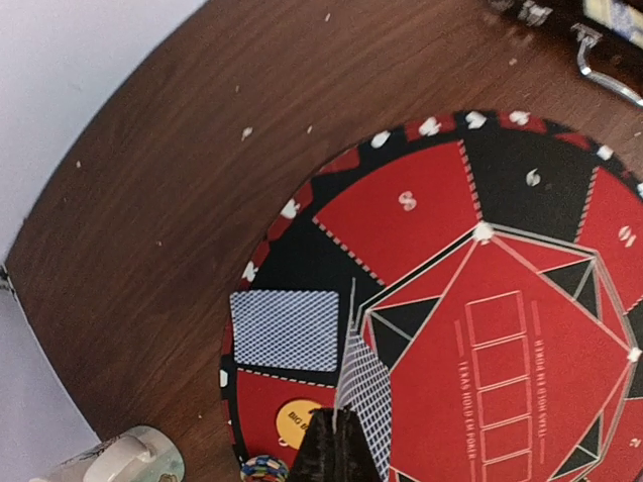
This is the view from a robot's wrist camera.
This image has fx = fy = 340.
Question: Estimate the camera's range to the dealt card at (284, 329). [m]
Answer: 0.260 m

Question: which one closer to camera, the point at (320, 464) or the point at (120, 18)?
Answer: the point at (320, 464)

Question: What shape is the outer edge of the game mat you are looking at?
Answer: The outer edge of the mat is curved, like a circle.

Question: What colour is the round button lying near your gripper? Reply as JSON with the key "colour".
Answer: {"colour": "yellow"}

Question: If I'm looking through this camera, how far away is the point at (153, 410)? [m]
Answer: 0.278 m

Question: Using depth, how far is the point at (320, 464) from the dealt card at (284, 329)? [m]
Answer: 0.201 m

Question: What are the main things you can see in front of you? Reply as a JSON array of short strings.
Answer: ["poker mat", "playing cards", "big blind button", "poker chips", "wooden table", "white object at the lower left"]

